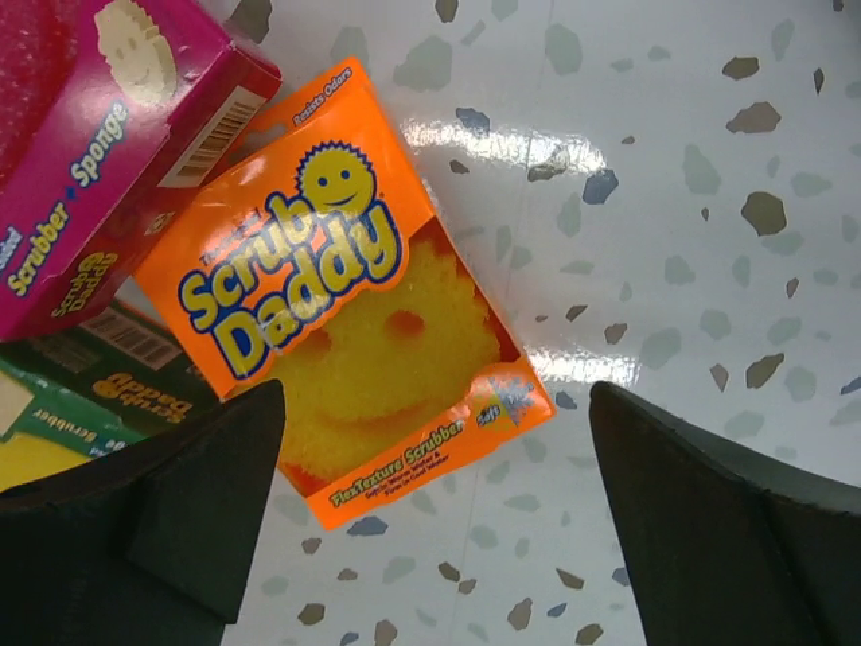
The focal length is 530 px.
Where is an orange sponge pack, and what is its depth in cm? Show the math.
Pixel: (312, 272)
Edges: (242, 161), (424, 482)
Size in the image = √((424 - 242)² + (482 - 161)²) = 369 px
True size ≈ 13.0 cm
Depth = focal length · true size / size in the image = 530 · 13.0 / 369 = 18.7 cm
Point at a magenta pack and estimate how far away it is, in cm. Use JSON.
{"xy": [129, 94], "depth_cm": 12.6}
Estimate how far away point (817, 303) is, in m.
0.23
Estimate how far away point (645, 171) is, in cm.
21.3
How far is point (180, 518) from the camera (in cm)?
9.0
